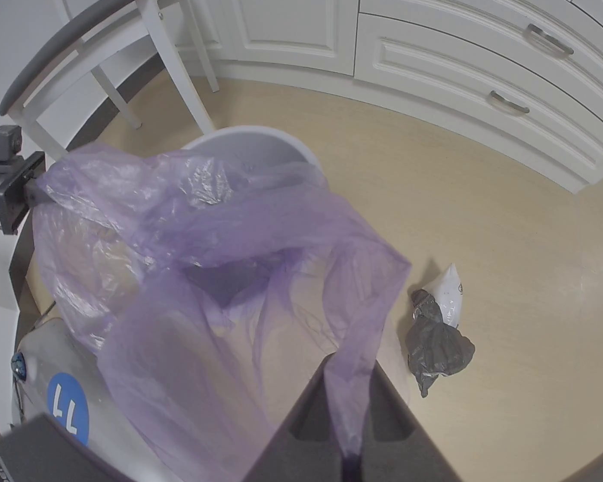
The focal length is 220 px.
Question: Straight-line distance, the spot at pixel (459, 272) to the spot at pixel (438, 185)?
A: 21.2 centimetres B: 46.4 centimetres
Answer: A: 21.2 centimetres

Question: distance from camera to the spot at pixel (298, 45)?
A: 97.5 centimetres B: 49.4 centimetres C: 12.7 centimetres D: 25.1 centimetres
Answer: B: 49.4 centimetres

Question: Along the optical axis, what's the offset from the spot at pixel (488, 311) to the spot at pixel (176, 133)?
A: 30.4 centimetres B: 17.6 centimetres C: 91.2 centimetres D: 52.7 centimetres
Answer: A: 30.4 centimetres

